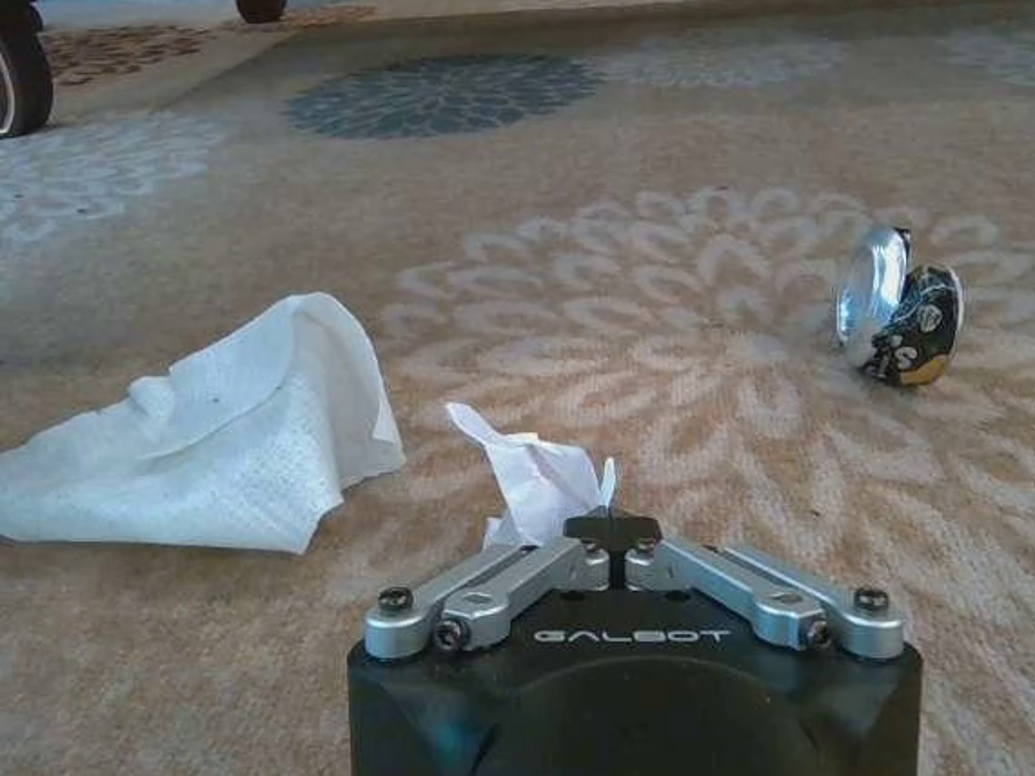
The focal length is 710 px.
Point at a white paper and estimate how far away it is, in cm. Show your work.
Pixel: (227, 451)
Edges: (83, 540), (381, 377)
Size in pixels = sqrt((381 - 83)^2 + (540 - 377)^2) = 340 px
Physical size: about 13.2 cm
Distance = focal length * physical size / size in pixels = 710 * 13.2 / 340 = 27.6 cm
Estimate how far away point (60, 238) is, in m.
0.545
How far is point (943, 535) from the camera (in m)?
0.258
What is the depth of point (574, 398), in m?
0.340
